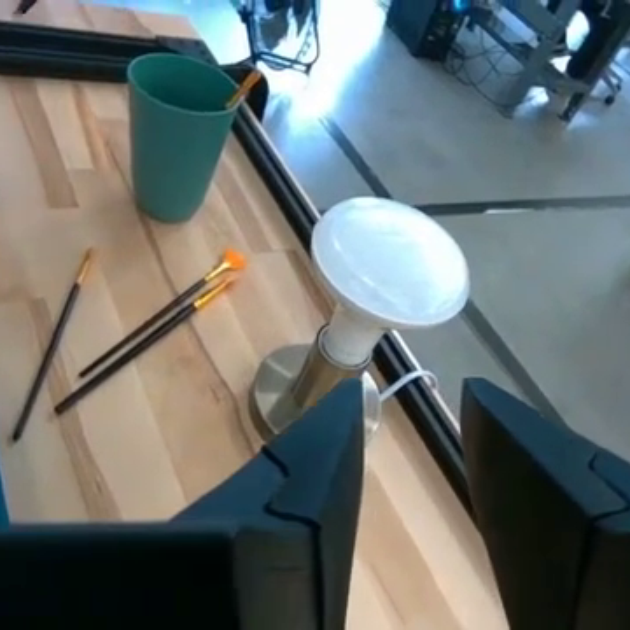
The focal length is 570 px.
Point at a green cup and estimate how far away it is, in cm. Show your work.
Position in the image: (181, 88)
Endpoints: (182, 56), (182, 221)
Span in pixels = 221 − 56 = 165 px
Physical span ≈ 13.6 cm
Depth = focal length × physical span / span in pixels = 570 × 13.6 / 165 = 47.0 cm
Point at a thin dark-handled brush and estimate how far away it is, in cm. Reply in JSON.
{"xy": [86, 261], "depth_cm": 44.7}
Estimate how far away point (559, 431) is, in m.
0.081
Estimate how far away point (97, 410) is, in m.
0.372
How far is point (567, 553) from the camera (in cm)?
6.4
